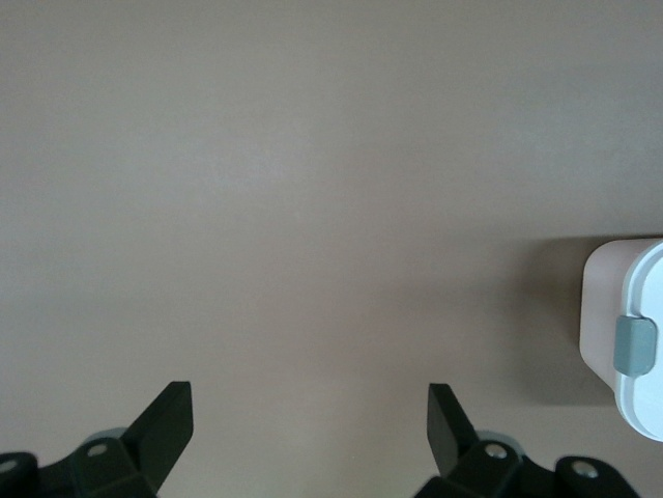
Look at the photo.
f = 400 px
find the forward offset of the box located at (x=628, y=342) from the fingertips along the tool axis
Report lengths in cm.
around 25.9 cm
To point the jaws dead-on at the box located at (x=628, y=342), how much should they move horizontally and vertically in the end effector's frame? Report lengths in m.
right by 0.325 m and down by 0.057 m
